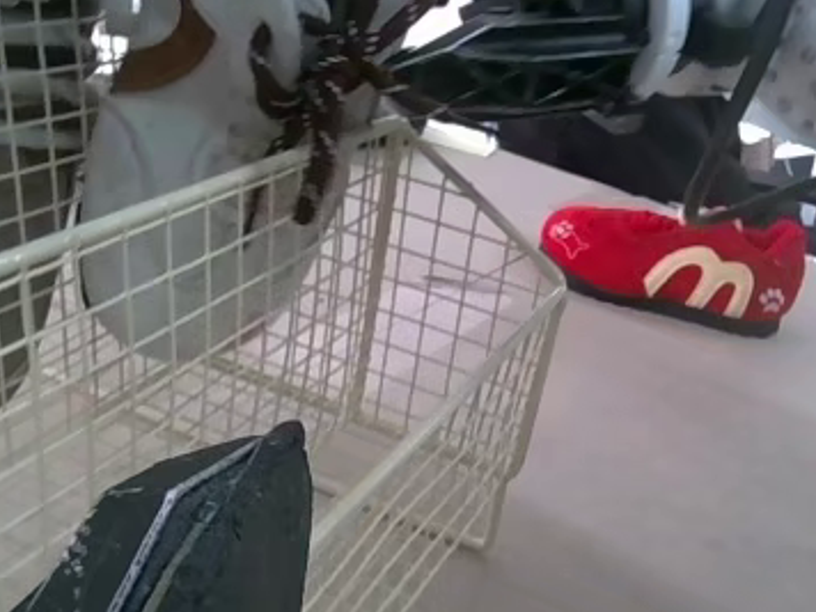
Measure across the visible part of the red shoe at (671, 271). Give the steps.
Physical size ~ 5.7 cm
Opposite edges: (668, 315), (675, 219)
Apparent size = sqrt((675 - 668)**2 + (315 - 219)**2) = 96 px
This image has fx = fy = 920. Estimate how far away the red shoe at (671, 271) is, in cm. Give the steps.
Distance = focal length * physical size / apparent size = 920 * 5.7 / 96 = 54.6 cm
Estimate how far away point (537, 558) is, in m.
0.323
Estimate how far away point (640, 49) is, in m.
0.274
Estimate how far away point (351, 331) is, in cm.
35.3
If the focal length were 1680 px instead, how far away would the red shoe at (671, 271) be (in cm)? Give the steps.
Distance = focal length * physical size / apparent size = 1680 * 5.7 / 96 = 99.8 cm
